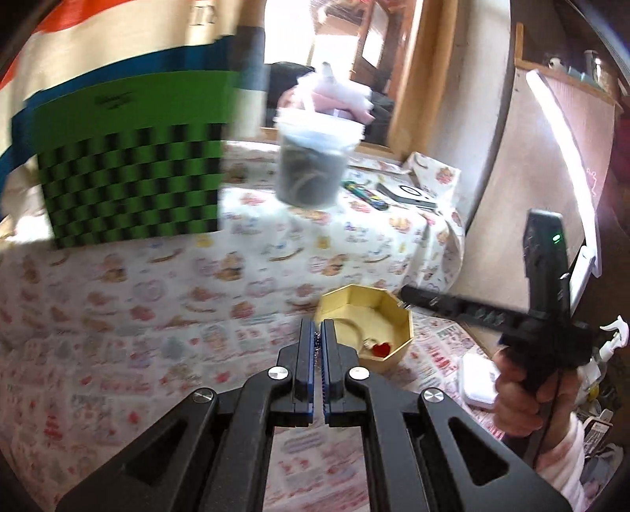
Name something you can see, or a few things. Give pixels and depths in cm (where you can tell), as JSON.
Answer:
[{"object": "clear plastic cup", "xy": [313, 162]}, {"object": "phone", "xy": [408, 195], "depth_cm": 34.7}, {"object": "green checkered box", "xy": [129, 169], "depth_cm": 12.7}, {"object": "yellow octagonal box", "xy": [397, 314], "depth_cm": 31.4}, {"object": "small colourful packet", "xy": [364, 192], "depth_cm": 32.5}]

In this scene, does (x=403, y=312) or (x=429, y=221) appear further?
(x=429, y=221)

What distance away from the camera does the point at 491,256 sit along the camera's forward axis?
0.33 meters

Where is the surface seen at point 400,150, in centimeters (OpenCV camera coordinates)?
(17.2, -22.3, 42.2)

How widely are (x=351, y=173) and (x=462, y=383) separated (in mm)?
353

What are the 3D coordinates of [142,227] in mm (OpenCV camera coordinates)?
(-139, -29, 160)

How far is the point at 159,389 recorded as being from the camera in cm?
18.9

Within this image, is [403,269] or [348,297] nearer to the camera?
[348,297]

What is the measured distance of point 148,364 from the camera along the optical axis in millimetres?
206

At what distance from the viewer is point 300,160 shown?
22.9cm

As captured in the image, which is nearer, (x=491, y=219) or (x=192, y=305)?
(x=192, y=305)

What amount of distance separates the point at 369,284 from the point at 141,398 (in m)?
0.34

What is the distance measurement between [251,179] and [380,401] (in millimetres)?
301

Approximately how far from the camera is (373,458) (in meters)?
0.05

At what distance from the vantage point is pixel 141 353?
21.3cm

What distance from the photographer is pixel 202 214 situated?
17.8 centimetres

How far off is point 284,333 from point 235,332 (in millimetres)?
61

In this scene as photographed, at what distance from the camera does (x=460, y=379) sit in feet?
0.88
